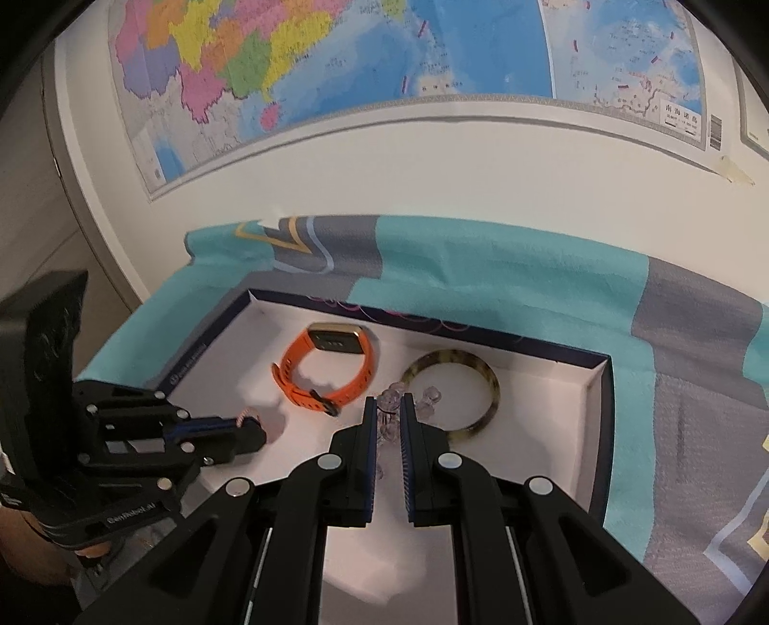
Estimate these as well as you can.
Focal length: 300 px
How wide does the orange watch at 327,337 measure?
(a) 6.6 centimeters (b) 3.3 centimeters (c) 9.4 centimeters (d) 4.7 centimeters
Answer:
(a)
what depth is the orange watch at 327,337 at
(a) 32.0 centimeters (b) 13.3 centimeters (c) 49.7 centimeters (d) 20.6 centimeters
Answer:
(d)
